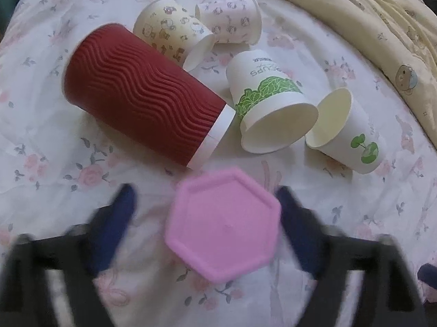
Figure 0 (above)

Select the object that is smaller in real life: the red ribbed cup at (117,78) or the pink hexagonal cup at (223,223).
pink hexagonal cup
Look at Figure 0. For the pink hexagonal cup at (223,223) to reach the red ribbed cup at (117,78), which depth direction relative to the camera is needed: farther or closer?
farther
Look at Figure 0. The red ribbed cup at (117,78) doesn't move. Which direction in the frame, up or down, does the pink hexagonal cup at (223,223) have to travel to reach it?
up
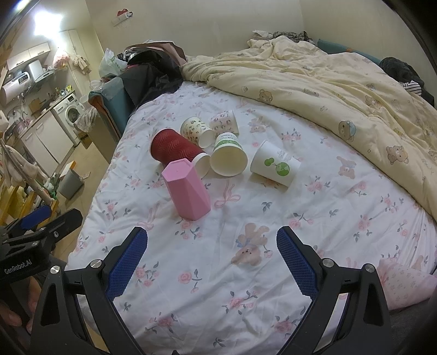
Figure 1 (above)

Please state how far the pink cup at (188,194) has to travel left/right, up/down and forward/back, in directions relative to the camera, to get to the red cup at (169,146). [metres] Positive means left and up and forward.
0.055, 0.095, 0.088
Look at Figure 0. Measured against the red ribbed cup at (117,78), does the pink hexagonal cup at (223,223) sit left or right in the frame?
right
